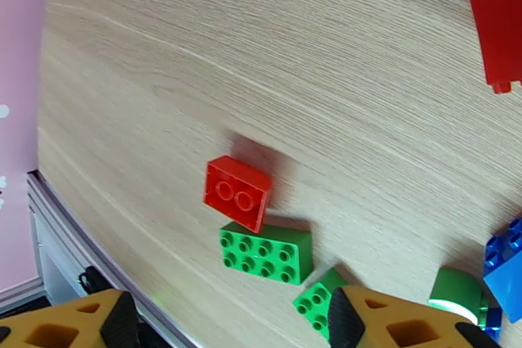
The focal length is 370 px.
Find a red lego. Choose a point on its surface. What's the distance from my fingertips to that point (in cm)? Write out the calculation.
Where the fingertips would meet: pixel (235, 308), depth: about 9.0 cm
Red lego: pixel (237, 191), depth: about 23.4 cm
Ahead = object depth - fingertip depth = 23.4 - 9.0 = 14.4 cm
Right of the fingertips: about 0.5 cm
Down from the fingertips: about -0.7 cm
Total distance = sqrt(ahead^2 + right^2 + down^2) = sqrt(14.4^2 + 0.5^2 + (-0.7)^2) = 14.4 cm
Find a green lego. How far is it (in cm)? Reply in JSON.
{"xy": [264, 251], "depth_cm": 23.0}
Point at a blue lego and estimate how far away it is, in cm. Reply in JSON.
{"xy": [519, 267], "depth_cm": 11.7}
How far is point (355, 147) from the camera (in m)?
0.200
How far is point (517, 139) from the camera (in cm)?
13.8
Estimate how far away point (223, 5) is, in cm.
24.0
